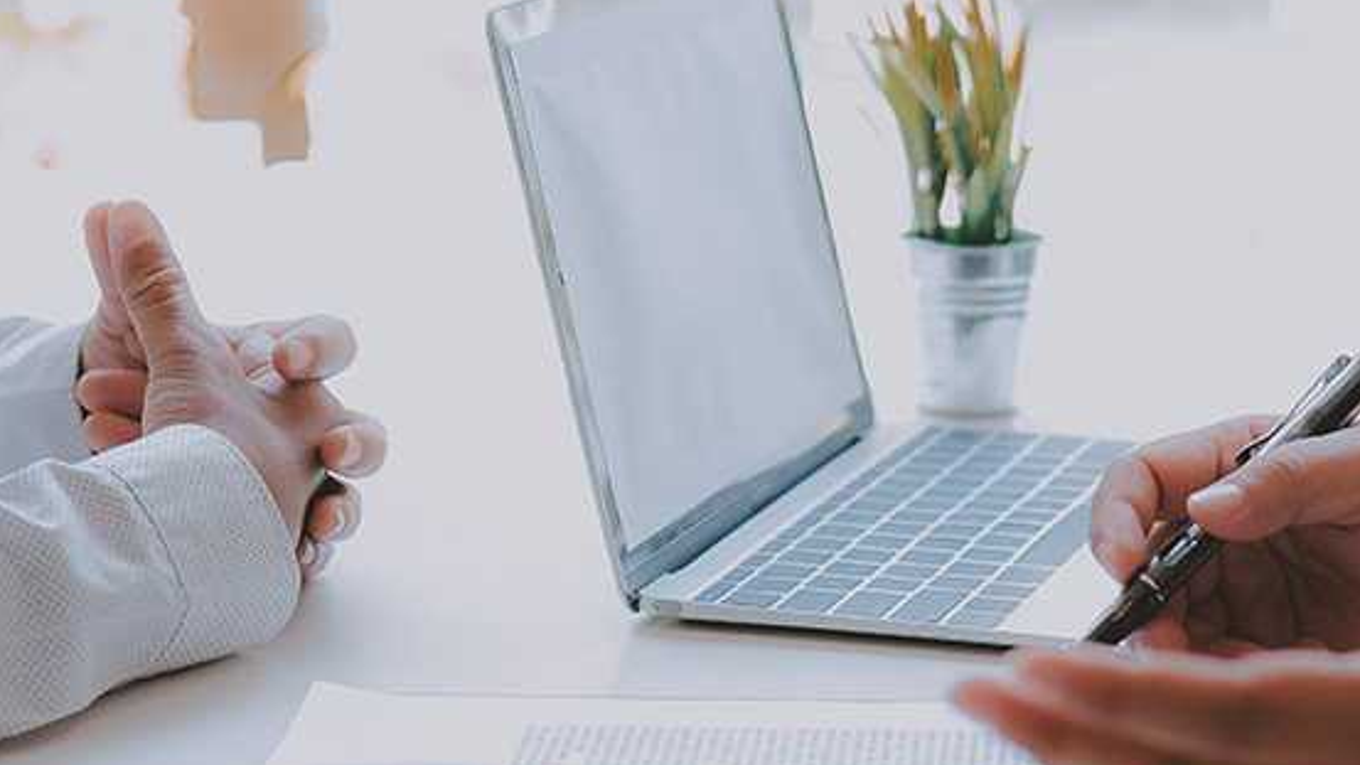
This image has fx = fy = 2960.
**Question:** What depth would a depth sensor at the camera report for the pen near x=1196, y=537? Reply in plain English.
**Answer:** Relative to the camera, the pen near x=1196, y=537 sits at a depth of 0.970 metres.

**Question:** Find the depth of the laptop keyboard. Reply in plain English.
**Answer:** The laptop keyboard lies at roughly 1.138 metres from the camera.

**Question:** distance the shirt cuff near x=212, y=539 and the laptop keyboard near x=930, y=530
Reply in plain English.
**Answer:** The straight-line distance between the shirt cuff near x=212, y=539 and the laptop keyboard near x=930, y=530 is 0.282 metres.

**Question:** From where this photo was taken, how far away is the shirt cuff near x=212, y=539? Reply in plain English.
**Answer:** The shirt cuff near x=212, y=539 is at a depth of 0.988 metres.

